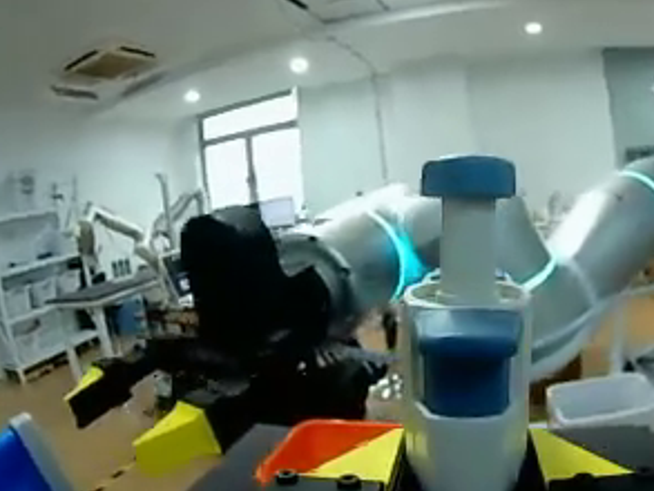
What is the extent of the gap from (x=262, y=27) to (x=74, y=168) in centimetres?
262.4

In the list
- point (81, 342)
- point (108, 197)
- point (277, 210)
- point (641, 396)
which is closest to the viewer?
point (641, 396)

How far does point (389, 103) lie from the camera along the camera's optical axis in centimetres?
538.3

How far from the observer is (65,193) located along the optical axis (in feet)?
14.92

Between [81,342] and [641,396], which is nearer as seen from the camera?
[641,396]

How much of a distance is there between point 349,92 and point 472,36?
1779mm

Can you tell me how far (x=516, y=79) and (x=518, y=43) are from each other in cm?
48.4

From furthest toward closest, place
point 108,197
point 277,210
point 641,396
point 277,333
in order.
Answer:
point 277,210 > point 108,197 > point 641,396 > point 277,333

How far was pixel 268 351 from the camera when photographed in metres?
0.26

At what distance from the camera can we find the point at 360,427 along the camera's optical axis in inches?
24.02

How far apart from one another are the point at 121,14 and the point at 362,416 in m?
3.02

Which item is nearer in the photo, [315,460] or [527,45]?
[315,460]

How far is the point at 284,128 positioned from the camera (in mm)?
5932

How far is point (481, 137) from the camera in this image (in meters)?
4.97

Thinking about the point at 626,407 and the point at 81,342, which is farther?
the point at 81,342

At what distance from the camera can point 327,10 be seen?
3.50m

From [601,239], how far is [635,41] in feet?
17.08

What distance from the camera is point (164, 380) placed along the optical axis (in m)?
2.89

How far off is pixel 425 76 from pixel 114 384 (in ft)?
17.50

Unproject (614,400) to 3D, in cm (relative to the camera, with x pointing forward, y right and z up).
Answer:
(155.0, 110.6, -63.1)

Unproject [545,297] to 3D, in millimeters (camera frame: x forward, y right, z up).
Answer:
(326, 162, -40)

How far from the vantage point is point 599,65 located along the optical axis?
4.38 metres

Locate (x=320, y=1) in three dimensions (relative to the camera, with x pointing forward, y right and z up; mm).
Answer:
(3301, -153, 1846)
